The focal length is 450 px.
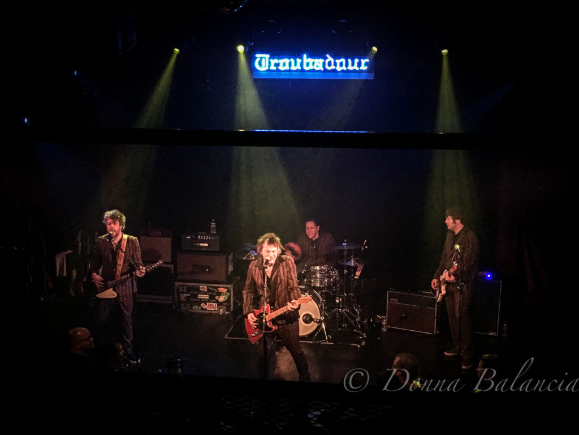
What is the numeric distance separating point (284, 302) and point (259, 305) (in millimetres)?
291

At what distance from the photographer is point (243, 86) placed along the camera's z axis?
8625 millimetres

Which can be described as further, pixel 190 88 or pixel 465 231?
pixel 190 88

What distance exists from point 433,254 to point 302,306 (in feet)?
11.0

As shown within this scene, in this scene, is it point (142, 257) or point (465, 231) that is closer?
point (465, 231)

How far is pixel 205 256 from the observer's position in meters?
7.98

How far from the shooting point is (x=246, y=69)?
8461 mm

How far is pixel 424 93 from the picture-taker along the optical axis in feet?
26.9

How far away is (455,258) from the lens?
18.9ft

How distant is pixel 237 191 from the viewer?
9203 mm

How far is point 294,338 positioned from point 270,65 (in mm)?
5053

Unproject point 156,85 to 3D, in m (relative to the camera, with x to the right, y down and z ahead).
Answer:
(-2.55, -2.52, 8.64)

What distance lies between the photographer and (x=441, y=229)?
8.55 metres

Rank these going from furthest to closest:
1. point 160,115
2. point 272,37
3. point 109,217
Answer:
point 160,115 → point 272,37 → point 109,217

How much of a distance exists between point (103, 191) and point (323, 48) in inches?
200

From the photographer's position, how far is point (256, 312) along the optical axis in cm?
498

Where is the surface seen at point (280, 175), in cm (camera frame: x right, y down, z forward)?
(-18, -85, 905)

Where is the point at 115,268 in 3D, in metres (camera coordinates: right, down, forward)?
(-2.21, 0.65, 5.70)

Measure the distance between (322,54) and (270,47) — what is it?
2.92 feet

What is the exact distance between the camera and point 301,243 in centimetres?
800

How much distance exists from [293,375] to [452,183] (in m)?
4.80

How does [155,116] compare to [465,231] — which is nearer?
[465,231]

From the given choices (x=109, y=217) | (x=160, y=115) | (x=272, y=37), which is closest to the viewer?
(x=109, y=217)
